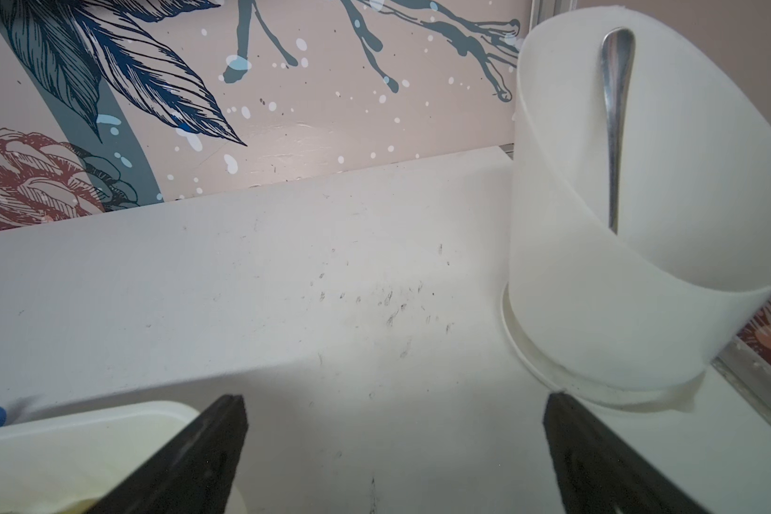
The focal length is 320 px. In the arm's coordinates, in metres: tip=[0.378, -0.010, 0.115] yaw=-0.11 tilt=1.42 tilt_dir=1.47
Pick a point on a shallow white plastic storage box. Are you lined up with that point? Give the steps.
Shallow white plastic storage box: at (62, 427)
Going straight down, the gripper lands: below the picture
Gap right in the picture ≈ -0.159 m
Gap up in the picture ≈ 0.022 m
Picture right, in the arm's axes = (cos(yaw), sin(yaw)) = (cos(-0.11), sin(-0.11)) = (0.994, -0.110)
Picture up, in the arm's axes = (-sin(yaw), cos(yaw)) = (0.110, 0.994)
Move = gap right × picture right + gap up × picture up = -0.159 × (0.994, -0.110) + 0.022 × (0.110, 0.994) = (-0.156, 0.039) m
New position = tip + move = (0.378, -0.010) + (-0.156, 0.039) = (0.222, 0.029) m
Length of the move = √((-0.156)² + 0.039²) = 0.161 m
Lined up (within 0.02 m)? 0.161 ≥ 0.02, so no
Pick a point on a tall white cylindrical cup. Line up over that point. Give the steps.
Tall white cylindrical cup: at (624, 292)
Going straight down, the gripper lands: below the picture
Gap right in the picture ≈ 0.097 m
Gap up in the picture ≈ 0.047 m
Picture right, in the arm's axes = (cos(yaw), sin(yaw)) = (cos(-0.11), sin(-0.11)) = (0.994, -0.110)
Picture up, in the arm's axes = (-sin(yaw), cos(yaw)) = (0.110, 0.994)
Move = gap right × picture right + gap up × picture up = 0.097 × (0.994, -0.110) + 0.047 × (0.110, 0.994) = (0.102, 0.036) m
New position = tip + move = (0.378, -0.010) + (0.102, 0.036) = (0.480, 0.026) m
Length of the move = √(0.102² + 0.036²) = 0.108 m
Lined up to begin with (within 0.02 m)? 0.108 ≥ 0.02, so no
